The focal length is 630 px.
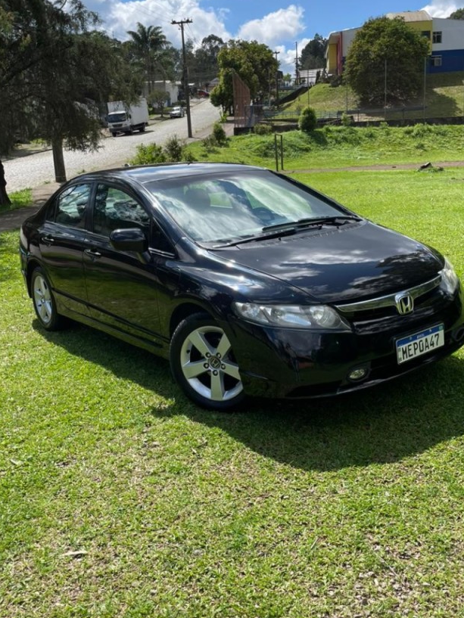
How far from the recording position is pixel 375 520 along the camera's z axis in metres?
2.88

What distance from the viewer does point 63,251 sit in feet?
17.8

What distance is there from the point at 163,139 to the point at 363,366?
4122 cm

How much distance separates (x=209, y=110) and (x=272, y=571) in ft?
262

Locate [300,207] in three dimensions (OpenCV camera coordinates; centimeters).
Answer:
(55, -80, 494)

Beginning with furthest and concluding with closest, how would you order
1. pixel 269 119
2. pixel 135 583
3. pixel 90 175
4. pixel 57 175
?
pixel 269 119
pixel 57 175
pixel 90 175
pixel 135 583

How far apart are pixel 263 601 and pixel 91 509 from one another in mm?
1098

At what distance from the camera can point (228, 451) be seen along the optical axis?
3.59 m

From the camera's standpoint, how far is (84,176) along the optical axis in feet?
18.1

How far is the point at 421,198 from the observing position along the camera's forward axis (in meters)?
14.0

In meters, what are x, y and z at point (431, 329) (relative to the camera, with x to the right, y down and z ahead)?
(1.21, 0.12, 3.79)

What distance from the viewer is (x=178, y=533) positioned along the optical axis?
116 inches

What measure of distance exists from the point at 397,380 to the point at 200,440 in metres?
1.44

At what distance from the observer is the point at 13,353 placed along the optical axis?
5.60 meters

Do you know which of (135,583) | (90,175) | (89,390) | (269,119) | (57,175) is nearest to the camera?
(135,583)

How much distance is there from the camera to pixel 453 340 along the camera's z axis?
4.00 metres

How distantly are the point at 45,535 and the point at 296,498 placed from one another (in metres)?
1.19

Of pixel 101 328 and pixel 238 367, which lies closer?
pixel 238 367

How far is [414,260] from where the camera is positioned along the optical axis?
4003mm

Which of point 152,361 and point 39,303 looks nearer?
point 152,361

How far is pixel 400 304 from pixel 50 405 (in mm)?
2474

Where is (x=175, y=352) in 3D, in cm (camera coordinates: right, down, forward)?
(-37, 28, 412)
